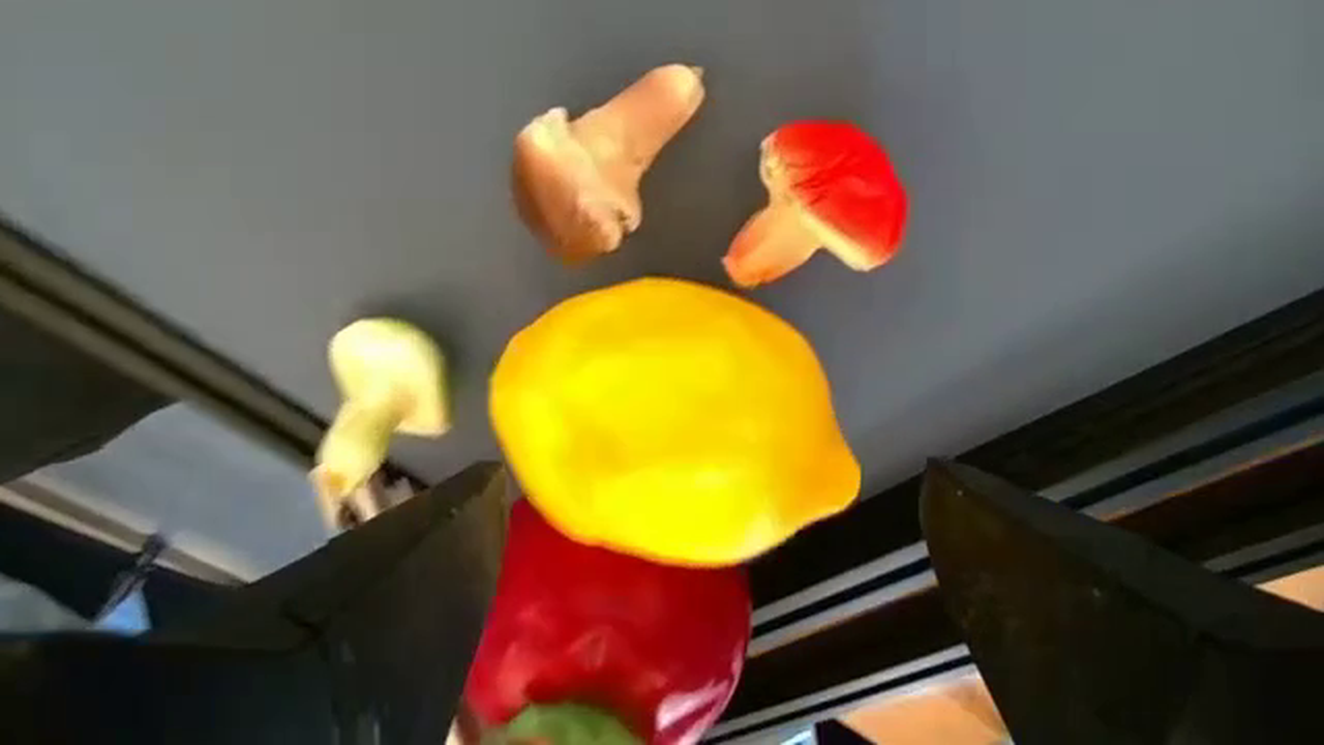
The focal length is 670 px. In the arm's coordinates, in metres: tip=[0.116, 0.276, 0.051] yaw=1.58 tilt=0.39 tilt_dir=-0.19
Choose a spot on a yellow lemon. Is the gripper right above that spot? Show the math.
Yellow lemon: at (667, 421)
Where the gripper would land: (726, 482)
Error right in the image: about -0.011 m
Error up in the image: about 0.004 m
Image right, in the arm's axes = (cos(yaw), sin(yaw)) = (cos(1.58), sin(1.58)) = (-0.009, 1.000)
Image up, in the arm's axes = (-sin(yaw), cos(yaw)) = (-1.000, -0.009)
Move = error right * image right + error up * image up = -0.011 * (-0.009, 1.000) + 0.004 * (-1.000, -0.009) = (-0.004, -0.011) m
New position = tip + move = (0.116, 0.276) + (-0.004, -0.011) = (0.112, 0.265) m
Distance to move = sqrt((-0.004)^2 + (-0.011)^2) = 0.012 m
Lined up (within 0.02 m)? 0.012 < 0.02, so yes
